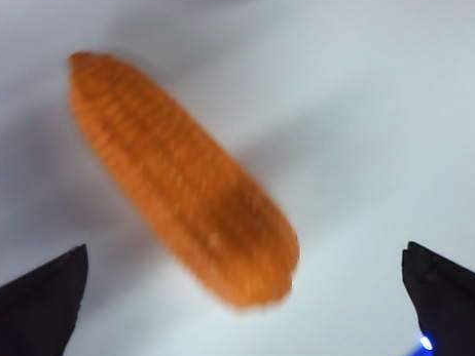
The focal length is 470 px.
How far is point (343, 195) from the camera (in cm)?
25.5
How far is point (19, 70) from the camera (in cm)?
22.6
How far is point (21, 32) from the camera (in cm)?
22.7
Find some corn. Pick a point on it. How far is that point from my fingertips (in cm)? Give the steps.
Where the fingertips would meet: pixel (247, 259), depth ≈ 13.3 cm
Corn: pixel (184, 181), depth ≈ 18.4 cm
Ahead = object depth - fingertip depth = 18.4 - 13.3 = 5.1 cm
Right of the fingertips ≈ -2.5 cm
Down from the fingertips ≈ -2.1 cm
Distance = √(ahead² + right² + down²) = √(5.1² + (-2.5)² + (-2.1)²) = 6.1 cm
